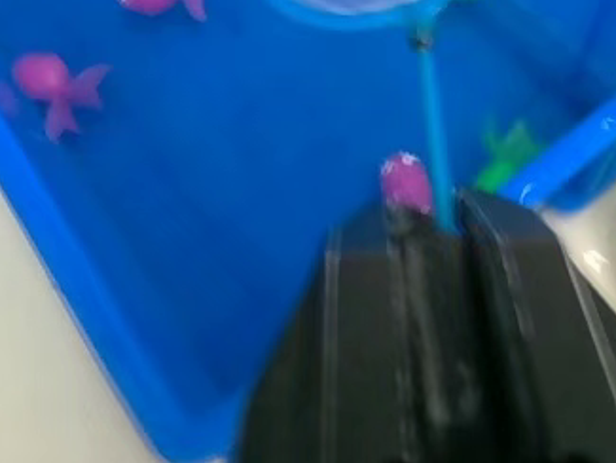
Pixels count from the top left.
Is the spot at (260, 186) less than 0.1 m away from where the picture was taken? no
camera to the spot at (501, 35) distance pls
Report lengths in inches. 10.7 in
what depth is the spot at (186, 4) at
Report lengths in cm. 29.6 cm
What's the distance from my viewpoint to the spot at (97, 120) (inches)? 11.3 in
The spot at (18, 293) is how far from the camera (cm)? 27.9 cm
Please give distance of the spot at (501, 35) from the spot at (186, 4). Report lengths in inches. 4.9 in
